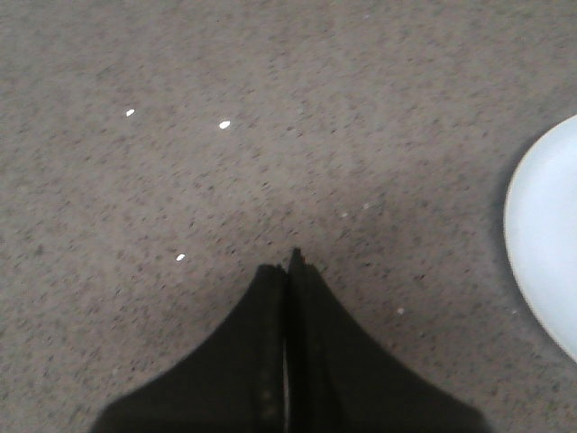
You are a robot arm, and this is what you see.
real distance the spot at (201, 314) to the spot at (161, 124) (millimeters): 145
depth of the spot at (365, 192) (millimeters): 296
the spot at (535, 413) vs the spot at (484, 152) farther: spot at (484, 152)
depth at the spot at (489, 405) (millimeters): 247
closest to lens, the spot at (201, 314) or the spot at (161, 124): spot at (201, 314)
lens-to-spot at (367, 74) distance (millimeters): 327
